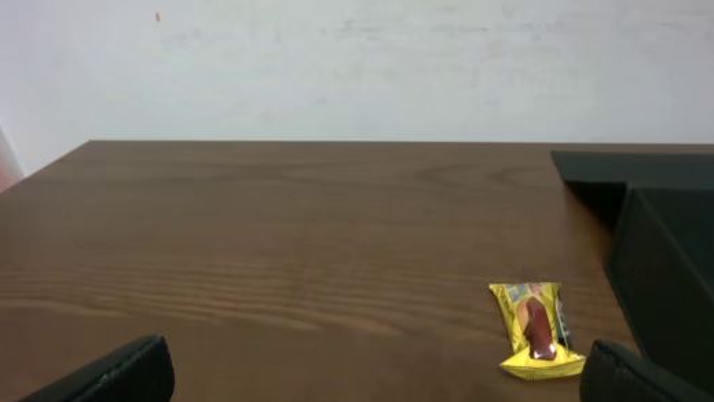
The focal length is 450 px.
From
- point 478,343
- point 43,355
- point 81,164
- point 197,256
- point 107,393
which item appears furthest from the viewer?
point 81,164

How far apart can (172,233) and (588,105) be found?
547 millimetres

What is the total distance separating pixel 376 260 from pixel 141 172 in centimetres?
36.6

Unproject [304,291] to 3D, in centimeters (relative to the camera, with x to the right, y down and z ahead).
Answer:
(-4.3, 7.4, 36.8)

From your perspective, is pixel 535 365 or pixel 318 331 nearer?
pixel 535 365

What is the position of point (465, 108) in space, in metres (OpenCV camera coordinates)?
(0.154, -0.132, 0.629)

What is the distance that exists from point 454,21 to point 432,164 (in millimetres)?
192

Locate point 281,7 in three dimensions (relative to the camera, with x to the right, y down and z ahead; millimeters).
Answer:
(-102, -261, 608)

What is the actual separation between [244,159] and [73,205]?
8.04 inches

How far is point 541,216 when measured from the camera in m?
0.440

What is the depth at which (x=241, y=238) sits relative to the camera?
1.452 feet

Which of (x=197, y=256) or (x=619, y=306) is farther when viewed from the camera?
(x=197, y=256)

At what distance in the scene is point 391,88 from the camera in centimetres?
63.5

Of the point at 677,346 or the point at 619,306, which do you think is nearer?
the point at 677,346

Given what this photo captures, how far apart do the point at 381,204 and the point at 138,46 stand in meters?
0.458

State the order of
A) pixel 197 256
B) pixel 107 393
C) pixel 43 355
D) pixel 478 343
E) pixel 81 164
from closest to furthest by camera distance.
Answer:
pixel 107 393
pixel 478 343
pixel 43 355
pixel 197 256
pixel 81 164

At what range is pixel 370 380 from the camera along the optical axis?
11.35 inches

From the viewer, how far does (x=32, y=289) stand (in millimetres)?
394

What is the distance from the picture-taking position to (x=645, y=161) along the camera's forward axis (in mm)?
522

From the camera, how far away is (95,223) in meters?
0.485

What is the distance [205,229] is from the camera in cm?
46.2

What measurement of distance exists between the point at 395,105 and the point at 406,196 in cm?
20.0

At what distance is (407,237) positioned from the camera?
42.5cm
